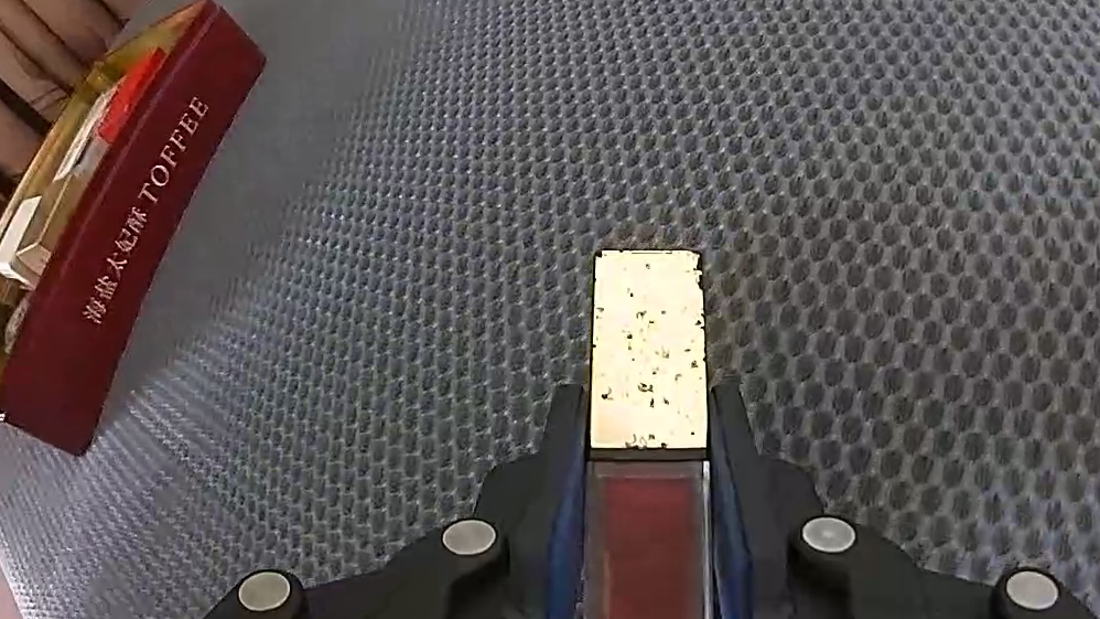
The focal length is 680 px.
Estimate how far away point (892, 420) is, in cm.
12.4
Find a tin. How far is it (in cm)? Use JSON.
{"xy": [132, 235], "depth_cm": 23.6}
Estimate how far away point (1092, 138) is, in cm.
13.7
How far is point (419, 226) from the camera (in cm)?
20.3
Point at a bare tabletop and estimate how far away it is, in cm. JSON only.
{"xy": [1034, 145], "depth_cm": 14.3}
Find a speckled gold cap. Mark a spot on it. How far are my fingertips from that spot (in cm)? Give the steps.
Where the fingertips would meet: at (648, 421), depth ≈ 12.9 cm
Speckled gold cap: at (649, 354), depth ≈ 11.1 cm
Ahead = object depth - fingertip depth = 11.1 - 12.9 = -1.8 cm
Right of the fingertips ≈ 0.0 cm
Down from the fingertips ≈ -1.7 cm
Total distance = √(ahead² + right² + down²) = √((-1.8)² + 0.0² + (-1.7)²) = 2.5 cm
